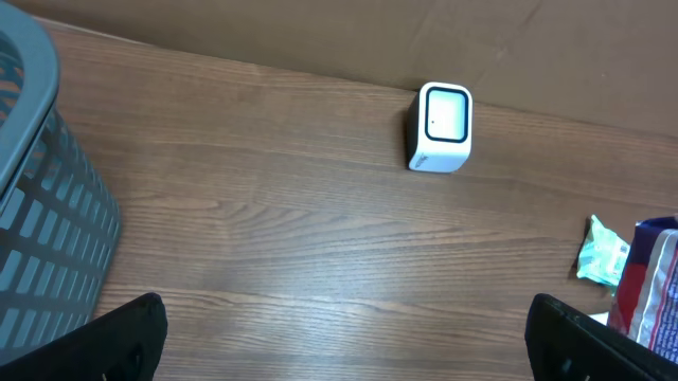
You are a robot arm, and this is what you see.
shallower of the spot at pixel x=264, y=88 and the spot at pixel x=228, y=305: The spot at pixel x=228, y=305.
